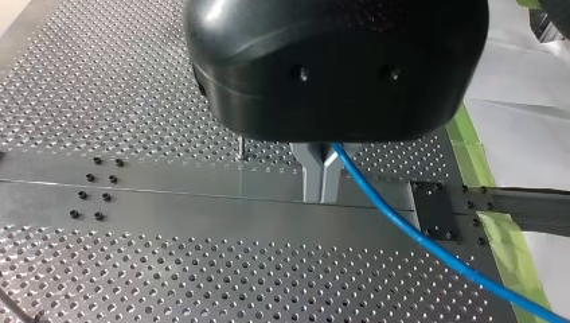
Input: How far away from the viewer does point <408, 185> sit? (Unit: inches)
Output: 23.6 in.
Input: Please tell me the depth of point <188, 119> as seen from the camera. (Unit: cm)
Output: Around 64.4 cm.
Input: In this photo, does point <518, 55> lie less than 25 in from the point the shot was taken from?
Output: no
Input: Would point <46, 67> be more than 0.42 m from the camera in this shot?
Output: yes
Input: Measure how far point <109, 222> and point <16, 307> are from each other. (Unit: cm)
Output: That's roughly 14.1 cm.
